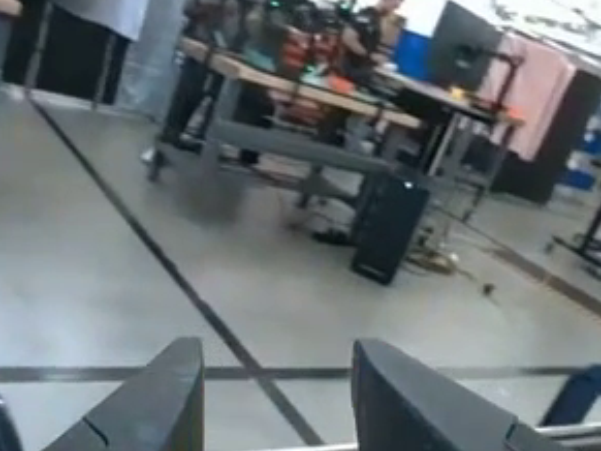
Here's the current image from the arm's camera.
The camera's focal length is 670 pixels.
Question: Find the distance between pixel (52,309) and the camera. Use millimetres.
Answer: 2215 mm

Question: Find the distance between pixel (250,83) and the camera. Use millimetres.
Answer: 3636 mm

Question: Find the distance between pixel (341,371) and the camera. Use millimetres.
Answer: 2603 mm

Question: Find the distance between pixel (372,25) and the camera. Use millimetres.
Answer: 4447 mm

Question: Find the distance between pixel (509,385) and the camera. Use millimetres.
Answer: 3041 mm

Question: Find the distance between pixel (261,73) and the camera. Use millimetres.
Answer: 3468 mm

